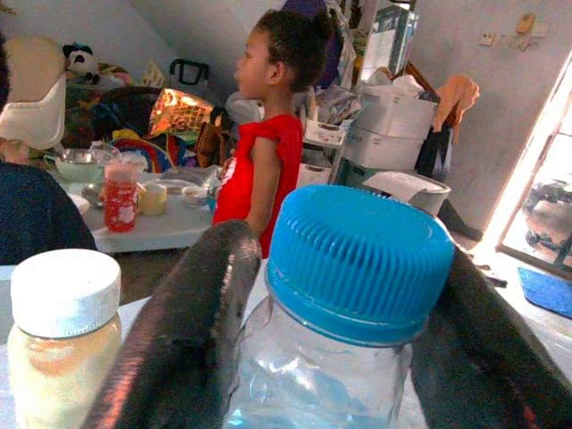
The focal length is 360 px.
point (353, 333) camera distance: 6.1 cm
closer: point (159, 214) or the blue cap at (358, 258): The blue cap at (358, 258)
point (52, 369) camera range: 14.1 cm
